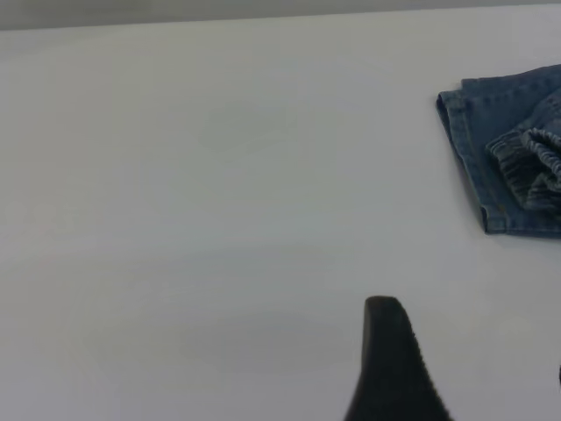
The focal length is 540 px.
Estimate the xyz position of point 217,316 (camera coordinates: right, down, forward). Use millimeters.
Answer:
(-60, 87, 468)

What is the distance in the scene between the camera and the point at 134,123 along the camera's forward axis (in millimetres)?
602

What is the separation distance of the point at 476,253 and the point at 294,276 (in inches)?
6.84

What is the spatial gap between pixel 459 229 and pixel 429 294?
0.265 feet

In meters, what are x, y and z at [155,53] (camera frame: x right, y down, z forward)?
(-0.163, -0.203, 0.672)

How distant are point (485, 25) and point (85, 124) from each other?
0.51 meters

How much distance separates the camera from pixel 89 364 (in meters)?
0.44

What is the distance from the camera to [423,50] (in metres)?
0.67

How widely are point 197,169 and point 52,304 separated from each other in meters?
0.19

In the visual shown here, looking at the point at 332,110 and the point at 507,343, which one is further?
the point at 332,110

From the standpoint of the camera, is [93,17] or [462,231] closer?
[462,231]

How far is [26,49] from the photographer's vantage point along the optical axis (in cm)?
67.3

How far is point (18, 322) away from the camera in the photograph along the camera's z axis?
18.21 inches

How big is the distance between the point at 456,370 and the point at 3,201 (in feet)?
1.48

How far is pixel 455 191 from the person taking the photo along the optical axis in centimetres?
54.9

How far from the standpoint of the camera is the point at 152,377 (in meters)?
0.44

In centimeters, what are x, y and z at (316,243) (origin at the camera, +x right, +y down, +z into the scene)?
(2.8, 2.6, 51.2)

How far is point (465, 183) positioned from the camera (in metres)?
0.56

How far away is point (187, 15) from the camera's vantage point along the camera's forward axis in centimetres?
76.1

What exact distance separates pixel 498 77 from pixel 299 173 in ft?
0.87

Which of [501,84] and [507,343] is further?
[501,84]
